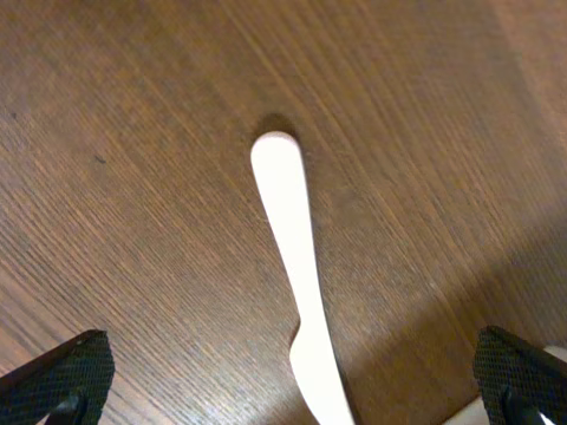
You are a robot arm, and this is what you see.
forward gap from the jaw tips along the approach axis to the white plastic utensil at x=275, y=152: 10 centimetres.
